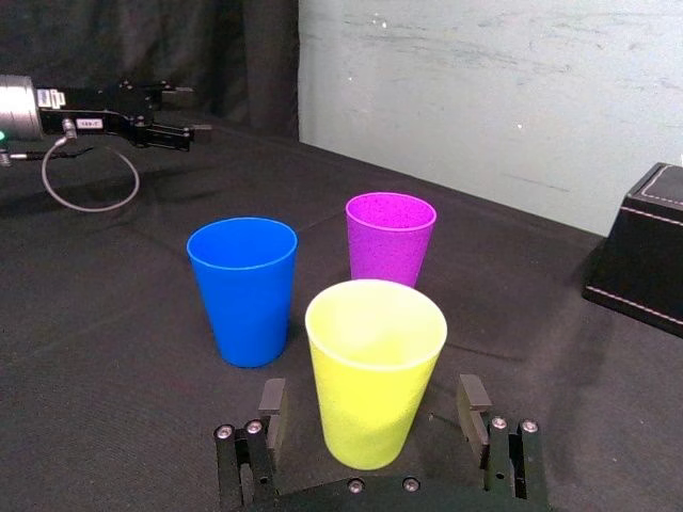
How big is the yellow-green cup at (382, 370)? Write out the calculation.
Real size ≈ 9.2 cm
Opposite edges: (368, 280), (397, 456)
Apparent size = √((397 − 368)² + (456 − 280)²) = 178 px
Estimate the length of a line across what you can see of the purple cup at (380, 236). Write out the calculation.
Real size ≈ 5.6 cm
Opposite edges: (348, 232), (428, 243)
Apparent size = √((428 − 348)² + (243 − 232)²) = 81 px
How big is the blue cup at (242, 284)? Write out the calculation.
Real size ≈ 9.5 cm
Opposite edges: (242, 218), (242, 366)
Apparent size = 366 − 218 = 148 px
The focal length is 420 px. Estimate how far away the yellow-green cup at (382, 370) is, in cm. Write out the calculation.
Distance from the camera = focal length × real size / apparent size = 420 × 9.2 / 178 = 21.7 cm
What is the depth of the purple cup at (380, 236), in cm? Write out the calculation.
Distance from the camera = focal length × real size / apparent size = 420 × 5.6 / 81 = 29.0 cm
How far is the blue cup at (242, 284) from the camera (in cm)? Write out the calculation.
Distance from the camera = focal length × real size / apparent size = 420 × 9.5 / 148 = 27.0 cm
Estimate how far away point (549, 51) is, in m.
0.661
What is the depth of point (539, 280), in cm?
38.3
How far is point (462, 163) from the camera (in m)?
0.829
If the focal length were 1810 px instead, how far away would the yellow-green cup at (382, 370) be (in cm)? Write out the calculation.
Distance from the camera = focal length × real size / apparent size = 1810 × 9.2 / 178 = 93.6 cm
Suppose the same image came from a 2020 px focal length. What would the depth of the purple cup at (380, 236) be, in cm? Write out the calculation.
Distance from the camera = focal length × real size / apparent size = 2020 × 5.6 / 81 = 139.7 cm
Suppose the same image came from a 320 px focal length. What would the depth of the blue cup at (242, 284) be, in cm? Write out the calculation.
Distance from the camera = focal length × real size / apparent size = 320 × 9.5 / 148 = 20.5 cm
